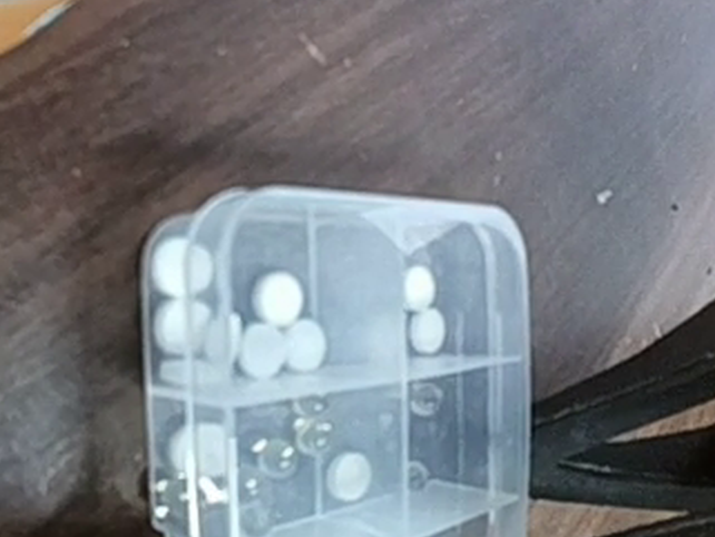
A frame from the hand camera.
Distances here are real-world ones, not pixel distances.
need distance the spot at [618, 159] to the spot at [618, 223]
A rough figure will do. Estimated: 2 cm.
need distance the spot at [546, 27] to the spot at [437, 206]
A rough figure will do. Estimated: 9 cm.
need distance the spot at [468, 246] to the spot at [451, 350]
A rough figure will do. Estimated: 2 cm.
